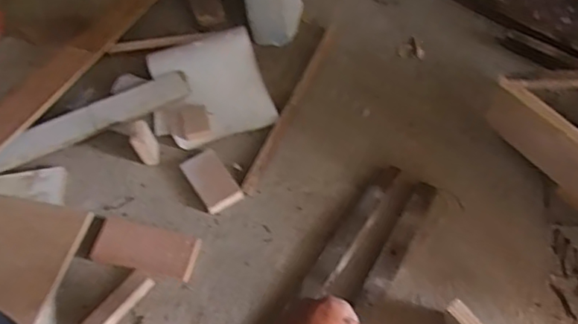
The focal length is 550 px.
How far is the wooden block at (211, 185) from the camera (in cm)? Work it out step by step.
Opposite edges: (195, 155), (228, 206)
True span ≈ 9.3 cm
Span in pixels = √((228 - 195)² + (206 - 155)²) = 61 px
Distance = focal length × true span / span in pixels = 550 × 9.3 / 61 = 83.9 cm
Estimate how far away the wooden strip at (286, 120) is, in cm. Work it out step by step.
Opposite edges: (332, 28), (244, 193)
True span ≈ 30.6 cm
Span in pixels = √((332 - 244)² + (193 - 28)²) = 187 px
Distance = focal length × true span / span in pixels = 550 × 30.6 / 187 = 90.0 cm
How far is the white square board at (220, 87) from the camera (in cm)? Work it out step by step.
Opposite edges: (155, 132), (270, 96)
True span ≈ 20.0 cm
Span in pixels = √((270 - 155)² + (132 - 96)²) = 121 px
Distance = focal length × true span / span in pixels = 550 × 20.0 / 121 = 90.9 cm
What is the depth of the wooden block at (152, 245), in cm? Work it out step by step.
Opposite edges: (97, 236), (195, 261)
True span ≈ 14.5 cm
Span in pixels = √((195 - 97)² + (261 - 236)²) = 101 px
Distance = focal length × true span / span in pixels = 550 × 14.5 / 101 = 79.0 cm
